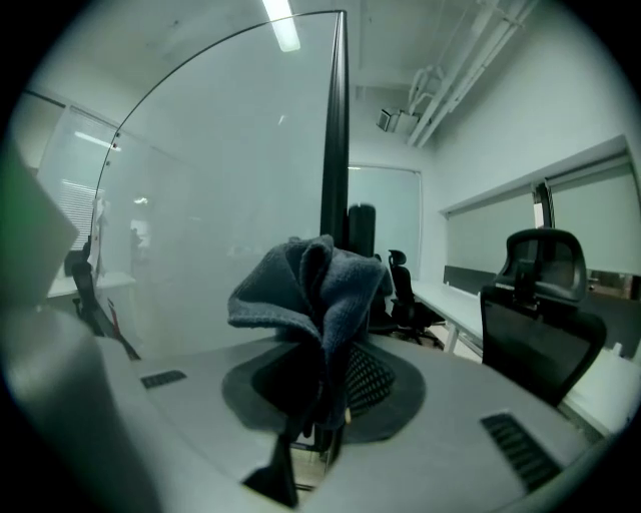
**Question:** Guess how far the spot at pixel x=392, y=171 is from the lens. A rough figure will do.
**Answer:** Depth: 1.91 metres.

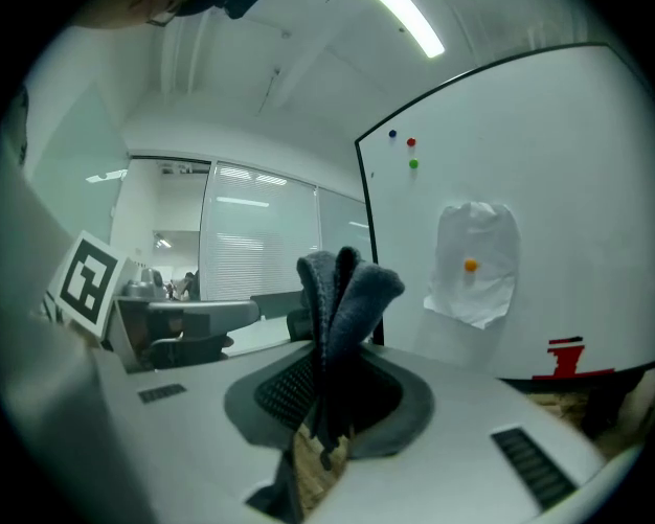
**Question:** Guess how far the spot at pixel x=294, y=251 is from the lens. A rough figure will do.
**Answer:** Depth: 1.76 metres.

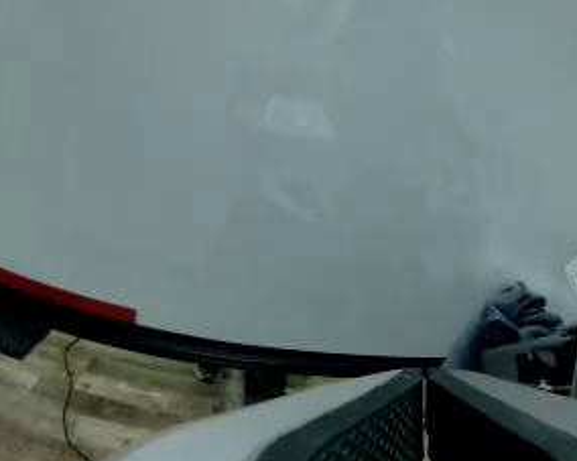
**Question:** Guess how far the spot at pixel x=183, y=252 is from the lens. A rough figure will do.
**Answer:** Depth: 0.21 metres.

